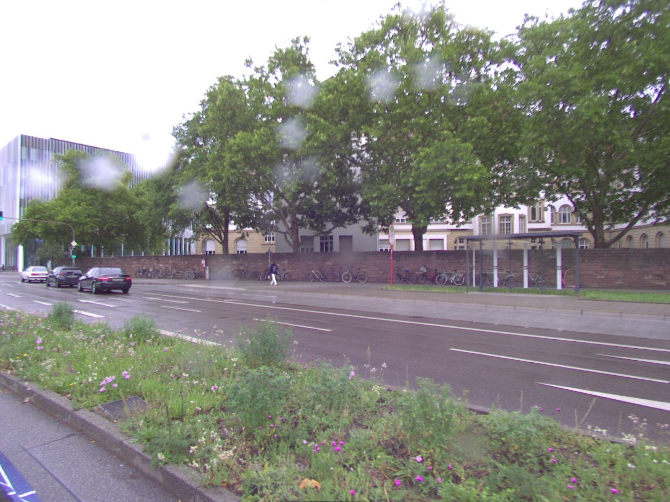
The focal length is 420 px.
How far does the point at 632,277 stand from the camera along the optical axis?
23.9 meters

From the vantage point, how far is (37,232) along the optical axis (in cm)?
4541

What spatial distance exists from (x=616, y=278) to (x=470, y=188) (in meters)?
11.1

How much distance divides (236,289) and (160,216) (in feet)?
50.6

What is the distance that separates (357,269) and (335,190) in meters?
6.08

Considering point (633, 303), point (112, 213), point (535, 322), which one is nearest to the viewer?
point (535, 322)

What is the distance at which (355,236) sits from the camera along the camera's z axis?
4255 centimetres

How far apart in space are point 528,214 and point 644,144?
3661 cm

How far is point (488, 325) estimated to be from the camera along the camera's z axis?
1131 centimetres

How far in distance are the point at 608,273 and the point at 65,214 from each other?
4990cm

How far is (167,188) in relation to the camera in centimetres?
3369

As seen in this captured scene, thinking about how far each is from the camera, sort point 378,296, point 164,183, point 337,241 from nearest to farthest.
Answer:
point 378,296 → point 164,183 → point 337,241

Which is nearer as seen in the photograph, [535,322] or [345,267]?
[535,322]

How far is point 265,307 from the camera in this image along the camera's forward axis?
16.5 metres

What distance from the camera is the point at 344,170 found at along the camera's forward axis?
94.4 ft

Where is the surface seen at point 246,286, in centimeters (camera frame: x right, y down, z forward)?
(-614, 237, 2873)

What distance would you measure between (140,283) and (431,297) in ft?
92.1

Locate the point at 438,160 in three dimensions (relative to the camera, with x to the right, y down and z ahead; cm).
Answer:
(507, -432, 2059)

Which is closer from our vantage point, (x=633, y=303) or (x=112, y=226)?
(x=633, y=303)

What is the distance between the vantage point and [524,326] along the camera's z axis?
1142 centimetres

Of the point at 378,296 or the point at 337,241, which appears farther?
the point at 337,241

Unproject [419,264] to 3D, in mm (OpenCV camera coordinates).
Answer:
(5654, 863, 28218)

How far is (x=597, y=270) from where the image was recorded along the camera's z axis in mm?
24500
